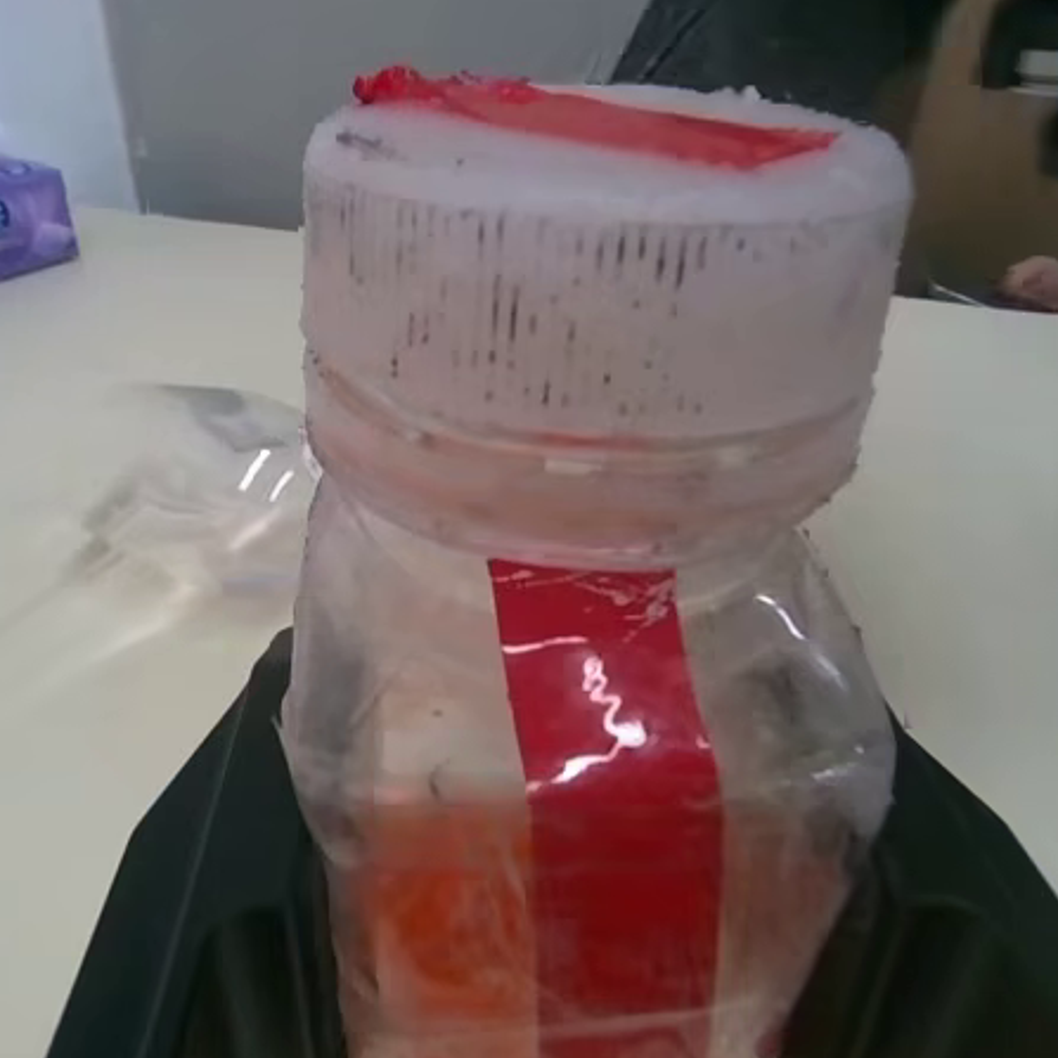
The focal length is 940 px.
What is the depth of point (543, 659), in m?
0.059
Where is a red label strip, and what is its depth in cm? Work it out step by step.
Pixel: (621, 765)
Edges: (534, 834), (720, 817)
Size in pixels = √((720 − 534)² + (834 − 817)²) = 187 px
True size ≈ 1.1 cm
Depth = focal length × true size / size in pixels = 940 × 1.1 / 187 = 5.5 cm
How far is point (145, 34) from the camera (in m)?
0.789
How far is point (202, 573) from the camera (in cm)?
32.3
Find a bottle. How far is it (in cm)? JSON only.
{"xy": [557, 557], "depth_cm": 6.0}
